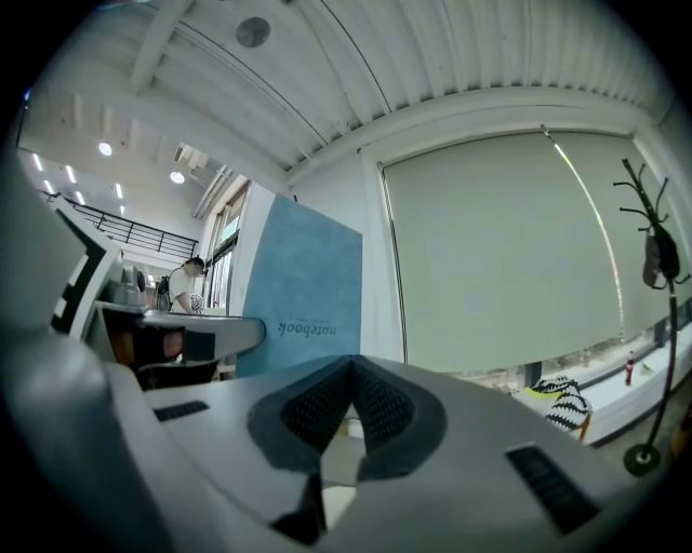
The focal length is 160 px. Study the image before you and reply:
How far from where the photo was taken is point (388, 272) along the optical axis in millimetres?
1030

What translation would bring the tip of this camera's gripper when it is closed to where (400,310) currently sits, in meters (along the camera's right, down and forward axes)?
(0.352, 0.191, 1.018)

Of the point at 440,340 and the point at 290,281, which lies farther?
the point at 440,340

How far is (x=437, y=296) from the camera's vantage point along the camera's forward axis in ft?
3.354

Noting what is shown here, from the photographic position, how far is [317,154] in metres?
1.513

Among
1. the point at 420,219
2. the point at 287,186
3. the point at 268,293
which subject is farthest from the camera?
the point at 287,186

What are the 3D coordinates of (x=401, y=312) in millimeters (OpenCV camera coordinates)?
(352, 259, 1121)

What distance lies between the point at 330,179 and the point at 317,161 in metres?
0.270

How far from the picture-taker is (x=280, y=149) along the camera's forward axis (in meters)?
1.447

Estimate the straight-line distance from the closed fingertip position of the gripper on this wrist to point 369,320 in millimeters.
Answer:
968

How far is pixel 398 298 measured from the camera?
1.126 m

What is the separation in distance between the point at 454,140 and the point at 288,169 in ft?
6.027

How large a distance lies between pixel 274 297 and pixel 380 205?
1.177 m

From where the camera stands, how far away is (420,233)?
3.777ft

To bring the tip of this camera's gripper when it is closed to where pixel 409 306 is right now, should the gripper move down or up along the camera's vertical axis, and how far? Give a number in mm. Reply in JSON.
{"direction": "down", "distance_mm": 159}

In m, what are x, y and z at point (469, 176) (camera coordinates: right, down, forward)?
(0.918, -0.782, 0.993)

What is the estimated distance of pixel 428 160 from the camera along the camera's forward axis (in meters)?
1.190

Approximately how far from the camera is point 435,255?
42.20 inches

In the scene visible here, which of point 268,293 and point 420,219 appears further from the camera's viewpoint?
point 420,219

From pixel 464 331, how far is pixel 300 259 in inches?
44.12

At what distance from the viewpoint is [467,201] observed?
3.253ft

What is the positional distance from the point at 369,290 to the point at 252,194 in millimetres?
2818

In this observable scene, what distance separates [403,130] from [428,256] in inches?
47.60

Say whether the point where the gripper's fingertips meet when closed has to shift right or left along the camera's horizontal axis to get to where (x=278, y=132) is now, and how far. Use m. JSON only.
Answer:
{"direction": "left", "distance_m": 0.732}

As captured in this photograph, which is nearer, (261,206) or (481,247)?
(481,247)

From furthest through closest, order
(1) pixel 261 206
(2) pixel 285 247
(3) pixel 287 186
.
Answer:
(1) pixel 261 206 → (3) pixel 287 186 → (2) pixel 285 247

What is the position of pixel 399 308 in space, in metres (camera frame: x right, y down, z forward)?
(0.334, 0.227, 1.116)
